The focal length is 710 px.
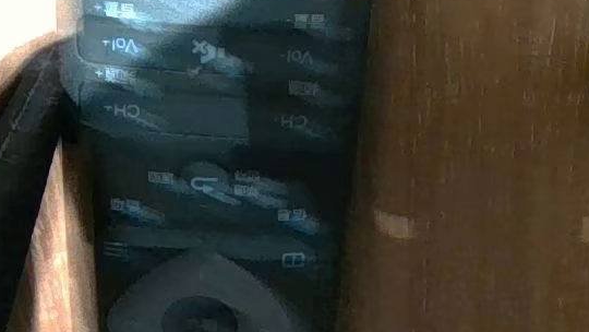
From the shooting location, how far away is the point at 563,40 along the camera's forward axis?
0.136 meters

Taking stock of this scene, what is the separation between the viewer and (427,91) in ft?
0.465

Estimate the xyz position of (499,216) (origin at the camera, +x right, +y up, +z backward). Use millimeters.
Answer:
(44, -11, -154)

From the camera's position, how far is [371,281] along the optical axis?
0.535ft

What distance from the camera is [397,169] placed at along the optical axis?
151 millimetres

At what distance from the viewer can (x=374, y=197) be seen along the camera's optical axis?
0.505ft

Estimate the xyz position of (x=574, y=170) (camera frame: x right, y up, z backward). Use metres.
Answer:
(0.058, -0.001, -0.148)

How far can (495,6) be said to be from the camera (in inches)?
5.25

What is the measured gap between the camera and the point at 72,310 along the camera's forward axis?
0.162 metres

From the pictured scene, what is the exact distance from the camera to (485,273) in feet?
0.525

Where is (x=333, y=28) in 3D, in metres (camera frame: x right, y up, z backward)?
(0.006, 0.023, -0.116)

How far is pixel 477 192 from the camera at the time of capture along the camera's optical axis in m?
0.151
